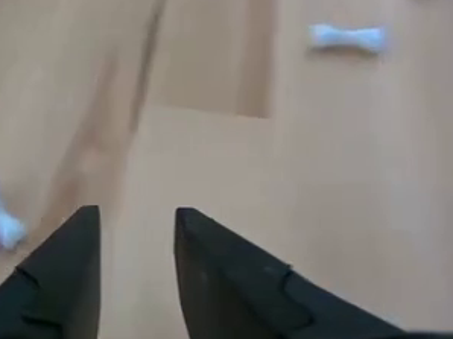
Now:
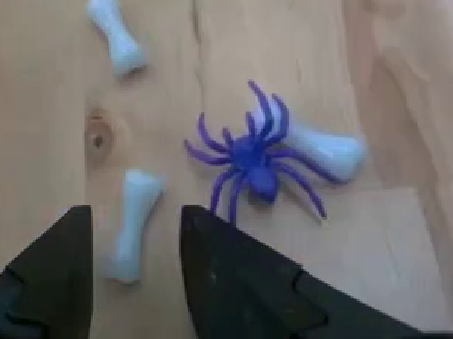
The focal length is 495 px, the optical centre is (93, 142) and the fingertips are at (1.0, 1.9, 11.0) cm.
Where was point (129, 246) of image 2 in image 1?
out of view
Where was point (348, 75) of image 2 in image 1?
[54, 181]
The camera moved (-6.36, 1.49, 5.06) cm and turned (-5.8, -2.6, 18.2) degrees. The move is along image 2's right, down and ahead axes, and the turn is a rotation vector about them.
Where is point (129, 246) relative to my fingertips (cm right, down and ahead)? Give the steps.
Same point in image 1: out of view, so can't triangulate
Estimated depth ≈ 11.2 cm
Right of the camera = (x − centre x) × depth ÷ focal length = (129 − 93) × 11.2 ÷ 495 = 0.8 cm
Down from the camera = (y − centre y) × depth ÷ focal length = (246 − 142) × 11.2 ÷ 495 = 2.4 cm
Offset = (right, down, depth) − fingertips = (0.8, 2.4, 11.2) − (1.0, 1.9, 11.0) = (-0.2, 0.5, 0.2) cm
Between the fingers? yes
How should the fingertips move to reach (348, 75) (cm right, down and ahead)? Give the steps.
Same point in image 1: (54, 181)
Lens distortion: small
With the camera's turn undone = (54, 181) rotated by (5.8, 2.6, -18.2) degrees = (82, 138)
Disparity in x = 82 − 348 = -266 px
Pixels from centre = 82 − 93 = -11 px
Depth = (focal length × move right − pixels from centre × move ahead) ÷ disparity = (495 × (-6.36) − (-11) × 5.06) ÷ (-266) = (-3148.2 − (-55.66)) ÷ (-266) = -3092.54 ÷ (-266) = 11.6 cm
Right of the camera = (x − centre x) × depth ÷ focal length = (348 − 93) × 11.6 ÷ 495 = 6.0 cm
Down from the camera = (y − centre y) × depth ÷ focal length = (75 − 142) × 11.6 ÷ 495 = -1.6 cm
Offset = (right, down, depth) − fingertips = (6.0, -1.6, 11.6) − (1.0, 1.9, 11.0) = (5.0, -3.5, 0.6) cm
Between the fingers? no
